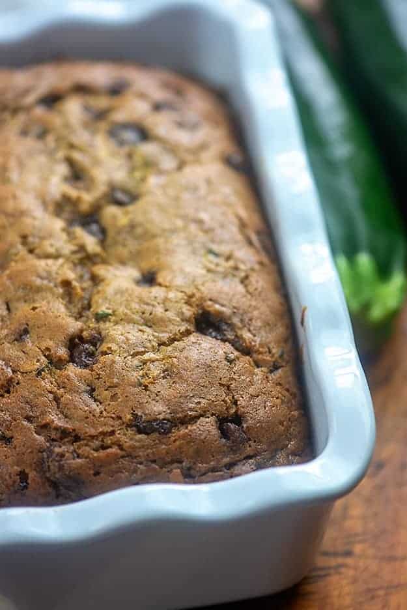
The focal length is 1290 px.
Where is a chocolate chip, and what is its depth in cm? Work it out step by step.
Location: (219, 330)
Endpoints: (196, 316), (249, 350)
Apparent size = √((249 - 196)² + (350 - 316)²) = 63 px
Real size ≈ 1.5 cm
Depth = focal length · real size / apparent size = 1290 · 1.5 / 63 = 30.7 cm
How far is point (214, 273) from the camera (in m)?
0.32
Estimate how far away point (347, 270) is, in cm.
38.4
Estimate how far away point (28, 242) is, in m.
0.32
